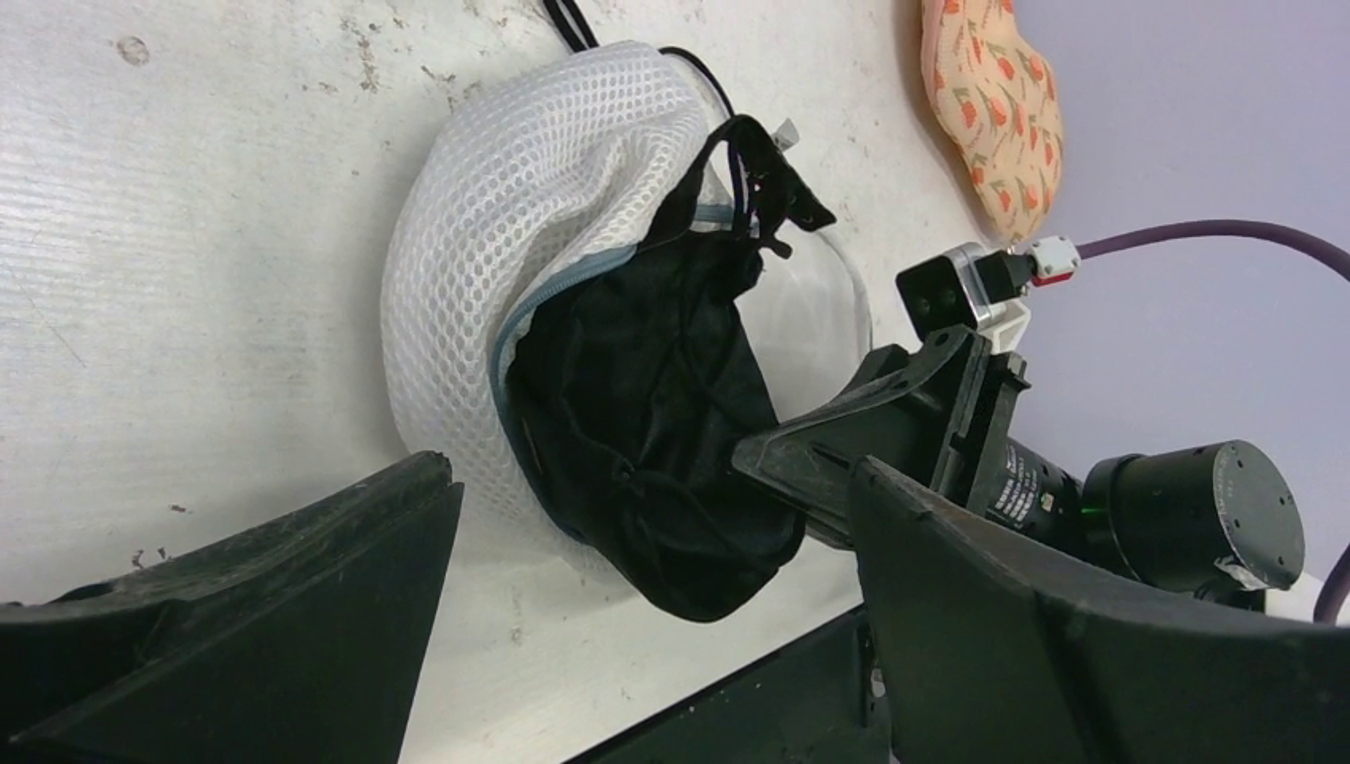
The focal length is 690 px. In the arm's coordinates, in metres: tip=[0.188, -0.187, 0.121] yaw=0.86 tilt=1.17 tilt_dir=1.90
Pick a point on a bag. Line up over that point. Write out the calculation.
Bag: pixel (634, 382)
Going straight down, the gripper lands at: (390, 448)
Gap right in the picture: about 0.058 m
Gap up in the picture: about 0.023 m
Picture right, in the arm's axes = (cos(yaw), sin(yaw)) = (cos(0.86), sin(0.86)) = (0.652, 0.758)
Picture up, in the arm's axes = (-sin(yaw), cos(yaw)) = (-0.758, 0.652)
Move = gap right * picture right + gap up * picture up = 0.058 * (0.652, 0.758) + 0.023 * (-0.758, 0.652) = (0.020, 0.059) m
New position = tip + move = (0.188, -0.187) + (0.020, 0.059) = (0.208, -0.128) m
Distance to move = sqrt(0.020^2 + 0.059^2) = 0.062 m
Lined up to begin with (within 0.02 m)? 0.062 >= 0.02, so no
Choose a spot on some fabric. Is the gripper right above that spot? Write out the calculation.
Fabric: pixel (564, 152)
Going straight down, the gripper lands at: (390, 448)
Gap right in the picture: about 0.022 m
Gap up in the picture: about 0.090 m
Picture right, in the arm's axes = (cos(yaw), sin(yaw)) = (cos(0.86), sin(0.86)) = (0.652, 0.758)
Picture up, in the arm's axes = (-sin(yaw), cos(yaw)) = (-0.758, 0.652)
Move = gap right * picture right + gap up * picture up = 0.022 * (0.652, 0.758) + 0.090 * (-0.758, 0.652) = (-0.054, 0.075) m
New position = tip + move = (0.188, -0.187) + (-0.054, 0.075) = (0.134, -0.112) m
Distance to move = sqrt((-0.054)^2 + 0.075^2) = 0.092 m
Lined up (within 0.02 m)? 0.092 >= 0.02, so no
